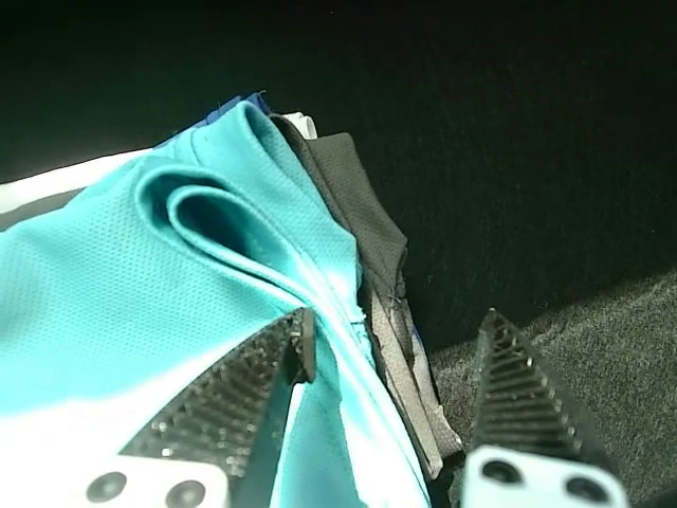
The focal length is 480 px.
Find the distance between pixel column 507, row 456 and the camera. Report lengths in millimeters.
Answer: roughly 79 millimeters
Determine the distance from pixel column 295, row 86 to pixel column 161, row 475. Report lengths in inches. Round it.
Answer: roughly 7 inches
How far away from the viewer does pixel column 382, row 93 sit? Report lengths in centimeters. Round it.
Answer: roughly 23 centimeters
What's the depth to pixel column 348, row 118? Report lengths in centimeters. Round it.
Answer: roughly 23 centimeters
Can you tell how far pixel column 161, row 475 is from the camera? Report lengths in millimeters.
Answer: roughly 75 millimeters
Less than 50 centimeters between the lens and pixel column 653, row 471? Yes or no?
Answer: yes
